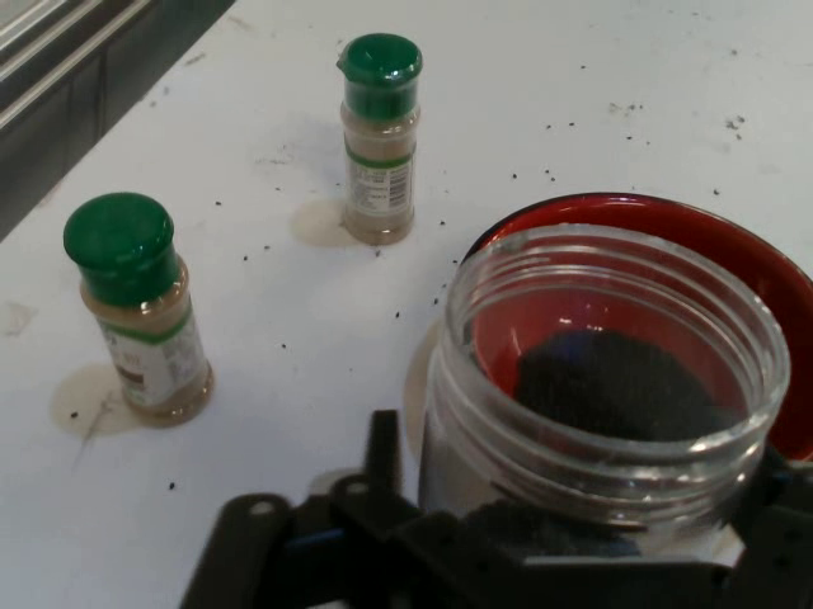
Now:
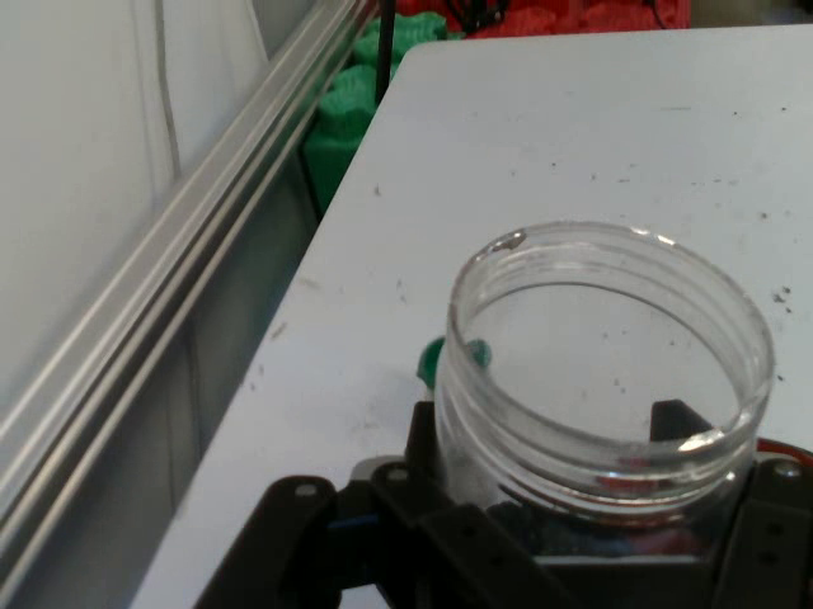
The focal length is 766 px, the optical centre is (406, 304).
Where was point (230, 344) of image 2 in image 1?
hidden
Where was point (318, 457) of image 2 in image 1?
[214, 182]
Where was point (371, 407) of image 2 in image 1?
[283, 148]
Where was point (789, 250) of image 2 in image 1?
[752, 86]
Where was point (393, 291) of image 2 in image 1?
[331, 47]
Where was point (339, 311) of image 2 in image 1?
[268, 55]
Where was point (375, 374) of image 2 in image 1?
[294, 119]
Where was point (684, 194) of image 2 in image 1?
[659, 19]
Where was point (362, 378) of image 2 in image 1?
[279, 120]
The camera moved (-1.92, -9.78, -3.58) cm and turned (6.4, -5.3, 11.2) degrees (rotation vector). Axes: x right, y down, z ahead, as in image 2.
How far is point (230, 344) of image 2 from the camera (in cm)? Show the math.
Same point in image 1: hidden, so can't triangulate
Depth by eye ≈ 92.6 cm
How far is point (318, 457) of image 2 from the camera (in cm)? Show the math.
Same point in image 1: (214, 182)
Lens distortion: small
With the camera's turn undone = (214, 182) rotated by (-6.4, 5.3, -11.2) degrees = (278, 301)
Shift in y = 301 - 457 = -156 px
Pixels from centre = 301 - 304 = -3 px
Depth = (focal length * move down - pixels from centre * move ahead) / shift = (766 * (-9.78) - (-3) * (-3.58)) / (-156) = (-7491.48 - 10.74) / (-156) = -7502.22 / (-156) = 48.1 cm
